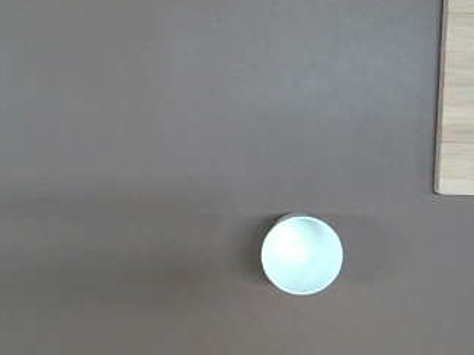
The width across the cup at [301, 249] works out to 81mm.
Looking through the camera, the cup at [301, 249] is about 591mm away.
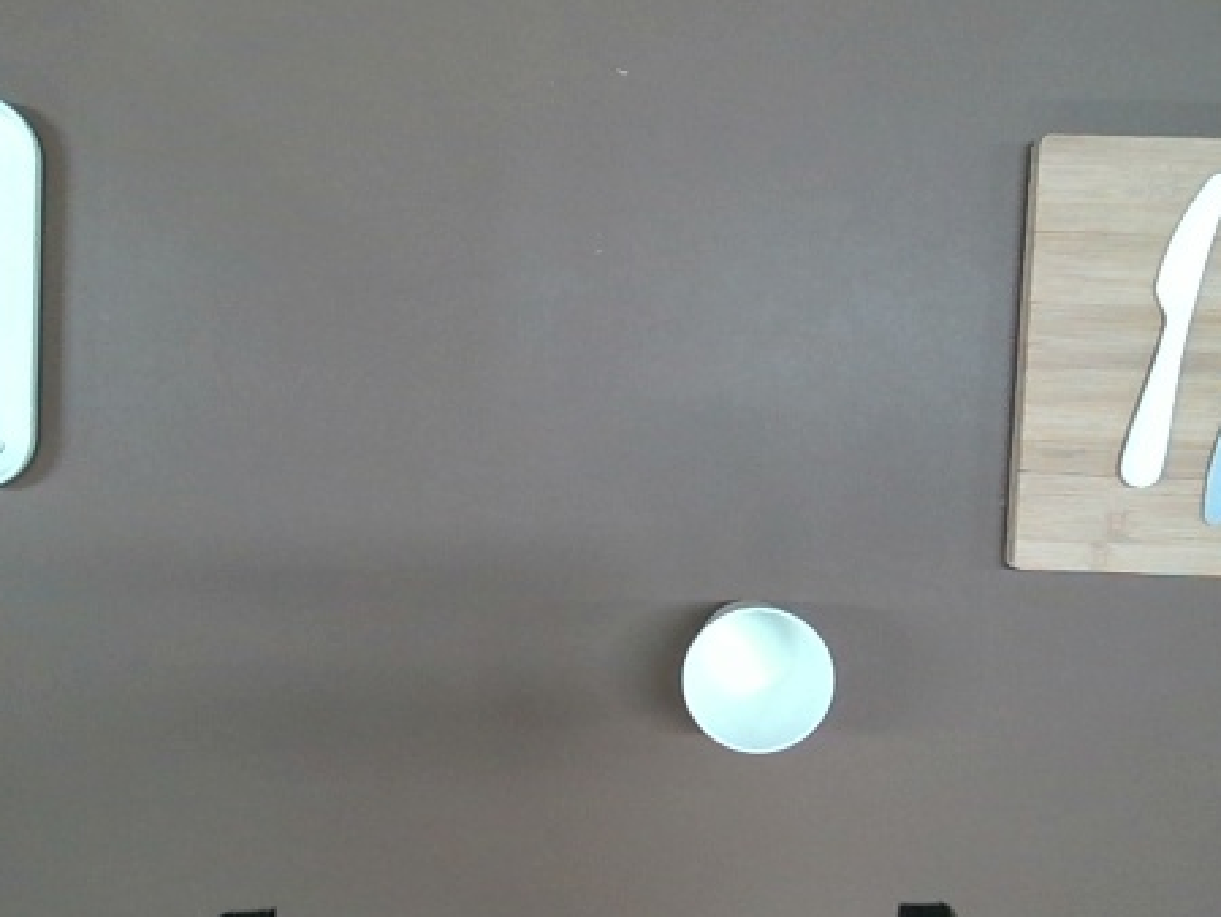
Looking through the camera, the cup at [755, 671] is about 591mm away.
